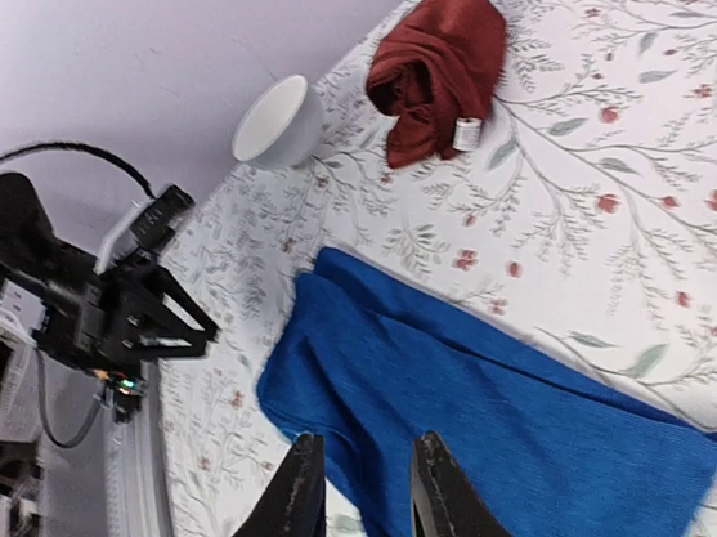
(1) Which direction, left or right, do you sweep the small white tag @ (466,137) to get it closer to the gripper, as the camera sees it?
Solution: Left
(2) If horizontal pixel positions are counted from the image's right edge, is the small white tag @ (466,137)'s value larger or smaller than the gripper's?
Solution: Smaller
